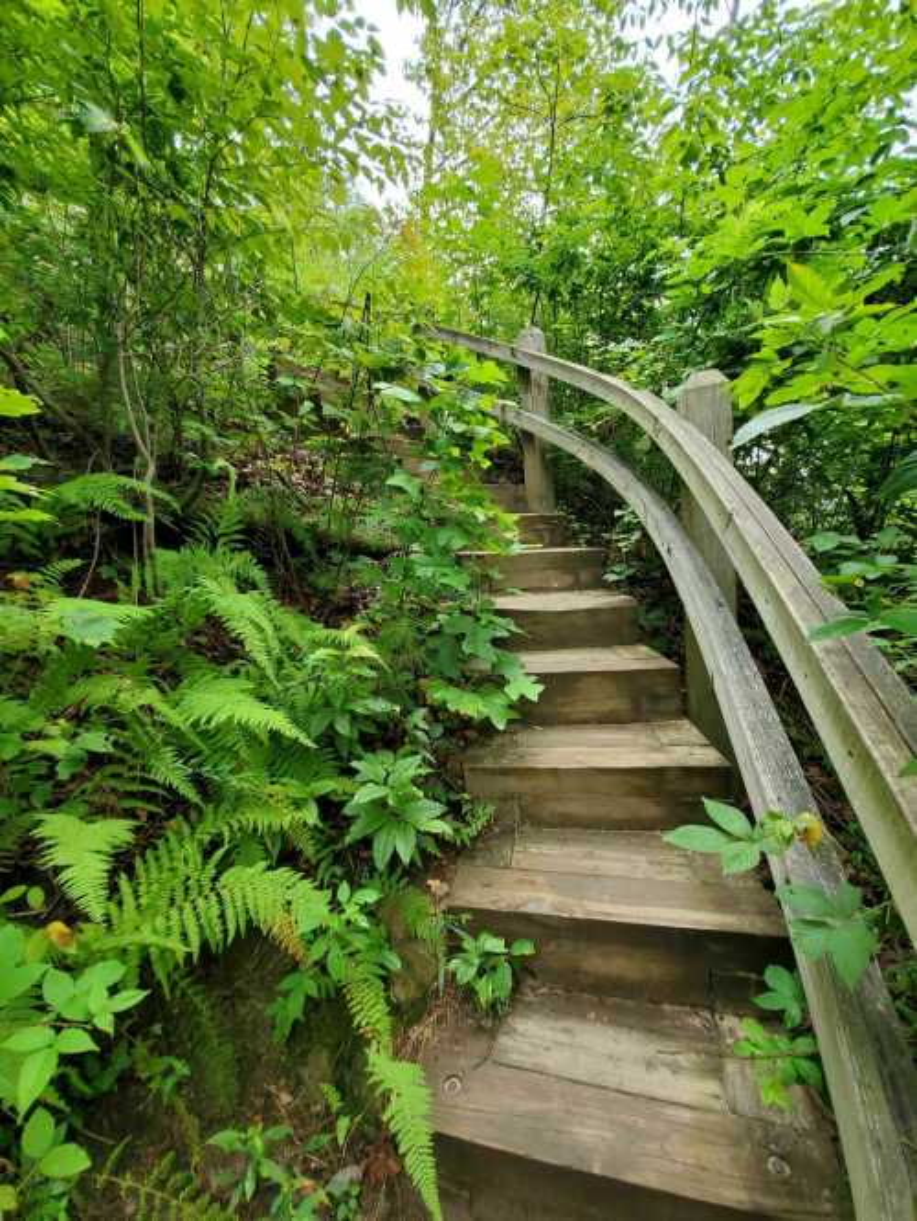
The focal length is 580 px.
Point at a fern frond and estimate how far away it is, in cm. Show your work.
Pixel: (233, 708)
Endpoints: (178, 690), (312, 743)
Span in the image = √((312 − 178)² + (743 − 690)²) = 144 px
Actual span ≈ 36.8 cm
Depth = focal length × actual span ÷ span in the image = 580 × 36.8 ÷ 144 = 148.2 cm
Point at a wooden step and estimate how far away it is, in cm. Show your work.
Pixel: (620, 912)
Endpoints: (455, 871), (785, 952)
Span in the image = √((785 − 455)² + (952 − 871)²) = 340 px
Actual span ≈ 85.7 cm
Depth = focal length × actual span ÷ span in the image = 580 × 85.7 ÷ 340 = 146.2 cm
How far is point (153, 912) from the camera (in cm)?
126.8
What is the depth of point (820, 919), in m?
0.952
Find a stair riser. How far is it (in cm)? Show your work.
Pixel: (635, 956)
Endpoints: (474, 926), (789, 963)
Span in the image = √((789 − 474)² + (963 − 926)²) = 317 px
Actual span ≈ 77.0 cm
Depth = focal length × actual span ÷ span in the image = 580 × 77.0 ÷ 317 = 140.9 cm
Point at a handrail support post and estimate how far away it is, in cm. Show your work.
Pixel: (705, 538)
Endpoints: (708, 369), (719, 750)
Span in the image = √((719 − 708)² + (750 − 369)²) = 381 px
Actual span ≈ 119.9 cm
Depth = focal length × actual span ÷ span in the image = 580 × 119.9 ÷ 381 = 182.5 cm
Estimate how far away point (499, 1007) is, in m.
1.382
